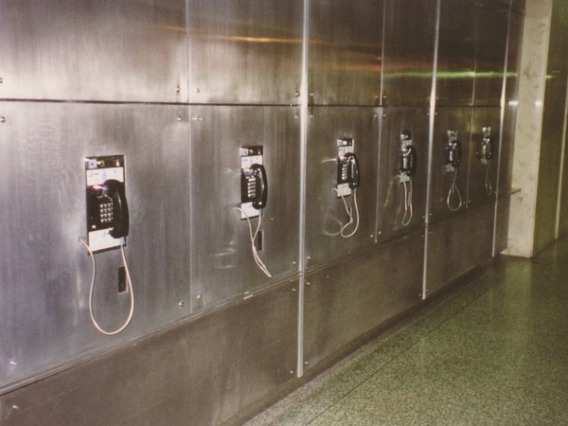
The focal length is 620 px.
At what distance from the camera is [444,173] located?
16.3 ft

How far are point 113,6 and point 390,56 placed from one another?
2.21m

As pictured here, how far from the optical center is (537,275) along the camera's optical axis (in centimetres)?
596

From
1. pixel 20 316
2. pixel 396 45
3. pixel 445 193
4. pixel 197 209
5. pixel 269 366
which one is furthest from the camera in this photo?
pixel 445 193

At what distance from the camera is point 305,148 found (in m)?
3.26

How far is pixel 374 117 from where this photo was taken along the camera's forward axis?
12.6 ft

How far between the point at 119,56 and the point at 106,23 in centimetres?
12

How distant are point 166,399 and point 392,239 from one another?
2174 millimetres

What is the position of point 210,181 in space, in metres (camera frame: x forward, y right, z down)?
(2.68, -0.31, -0.14)

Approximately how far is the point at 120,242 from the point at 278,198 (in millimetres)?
1035

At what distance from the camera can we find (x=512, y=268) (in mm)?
6251

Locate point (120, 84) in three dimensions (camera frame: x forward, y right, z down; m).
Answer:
(2.22, -0.58, -0.45)

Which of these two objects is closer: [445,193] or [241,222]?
[241,222]

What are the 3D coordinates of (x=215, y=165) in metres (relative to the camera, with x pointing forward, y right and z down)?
(2.69, -0.29, -0.21)

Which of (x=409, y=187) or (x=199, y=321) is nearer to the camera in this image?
(x=199, y=321)

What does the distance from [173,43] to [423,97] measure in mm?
2495

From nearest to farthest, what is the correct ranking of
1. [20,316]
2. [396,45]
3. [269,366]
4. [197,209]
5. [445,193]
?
1. [20,316]
2. [197,209]
3. [269,366]
4. [396,45]
5. [445,193]

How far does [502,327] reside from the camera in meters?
4.57

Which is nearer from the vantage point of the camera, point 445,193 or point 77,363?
point 77,363

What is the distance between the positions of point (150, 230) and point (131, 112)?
46 centimetres

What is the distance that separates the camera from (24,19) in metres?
1.88

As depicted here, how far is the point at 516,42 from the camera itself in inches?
243

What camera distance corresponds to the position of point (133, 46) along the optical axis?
2.25m
